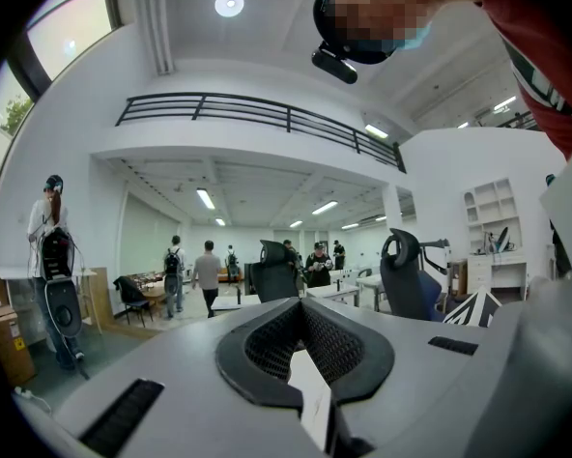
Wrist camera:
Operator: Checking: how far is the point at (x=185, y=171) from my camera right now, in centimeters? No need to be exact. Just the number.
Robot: 237
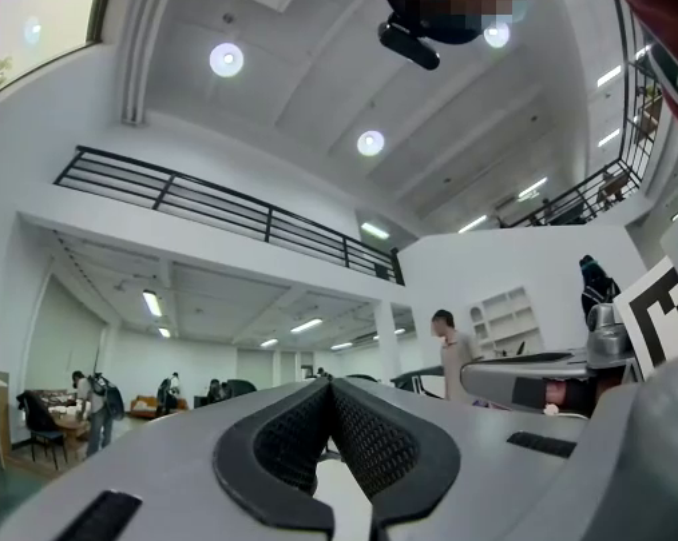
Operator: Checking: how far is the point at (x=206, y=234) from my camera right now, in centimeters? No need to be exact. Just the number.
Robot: 196
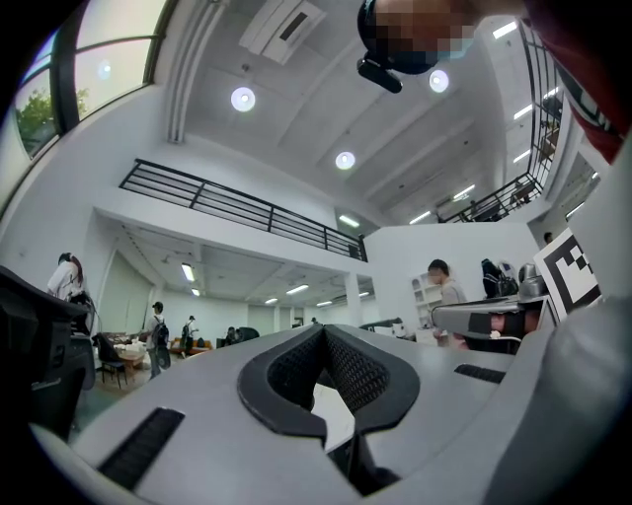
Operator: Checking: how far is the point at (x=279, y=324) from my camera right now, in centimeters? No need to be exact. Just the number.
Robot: 669
